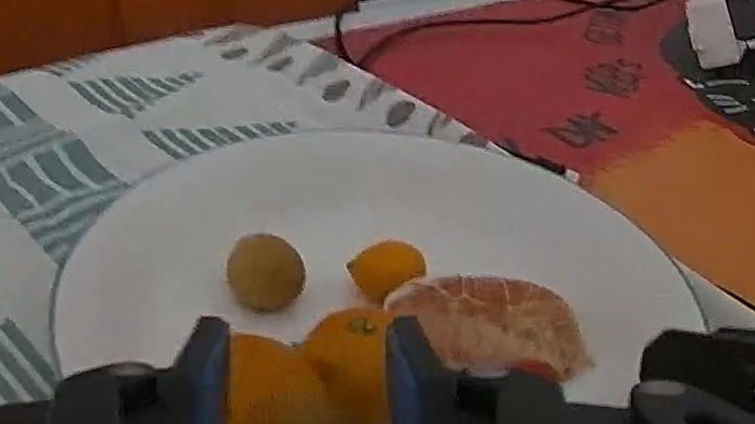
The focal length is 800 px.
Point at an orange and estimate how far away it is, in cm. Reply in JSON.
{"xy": [383, 265], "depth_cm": 28.1}
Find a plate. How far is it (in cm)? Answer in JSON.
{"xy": [138, 280], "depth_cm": 25.9}
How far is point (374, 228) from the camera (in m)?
0.311
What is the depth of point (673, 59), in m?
0.565
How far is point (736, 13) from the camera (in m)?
0.534
